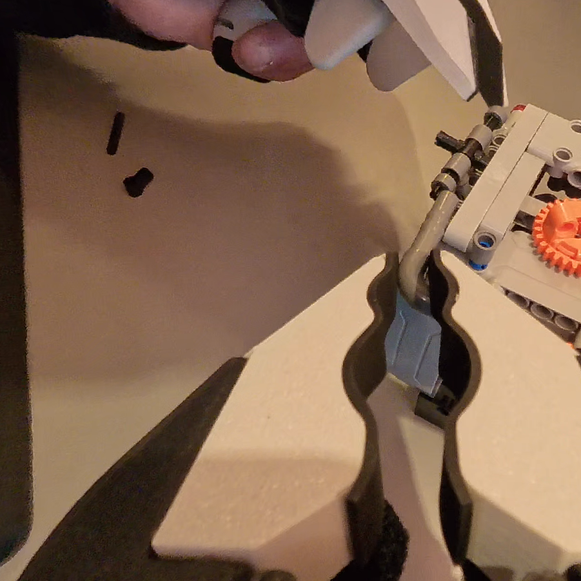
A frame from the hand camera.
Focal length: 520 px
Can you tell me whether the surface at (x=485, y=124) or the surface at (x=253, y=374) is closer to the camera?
the surface at (x=253, y=374)

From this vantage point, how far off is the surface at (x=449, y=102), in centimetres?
33.4 centimetres

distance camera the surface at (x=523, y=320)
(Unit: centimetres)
9.5 centimetres

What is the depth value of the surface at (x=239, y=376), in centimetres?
9.3 centimetres

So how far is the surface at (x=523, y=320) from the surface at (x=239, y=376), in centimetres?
5.5 centimetres

